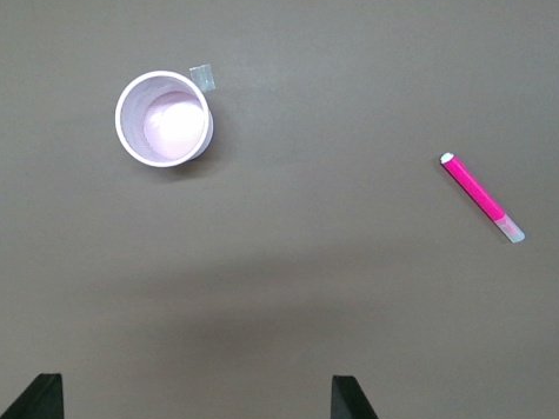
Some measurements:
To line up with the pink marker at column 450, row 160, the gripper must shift right.
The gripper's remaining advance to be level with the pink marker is 353 millimeters.
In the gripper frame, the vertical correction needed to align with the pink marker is 91 millimeters up.
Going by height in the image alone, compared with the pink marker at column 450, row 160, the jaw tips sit lower.
